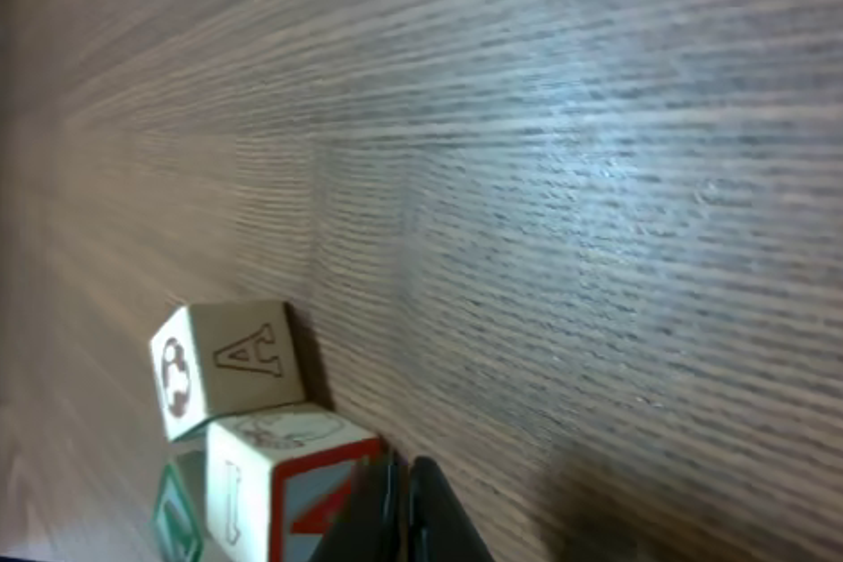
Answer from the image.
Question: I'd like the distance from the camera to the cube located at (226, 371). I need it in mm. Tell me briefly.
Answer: The camera sees the cube located at (226, 371) at a depth of 147 mm.

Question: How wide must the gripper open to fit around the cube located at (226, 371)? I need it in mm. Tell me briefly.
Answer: The breadth of the cube located at (226, 371) is about 39 mm.

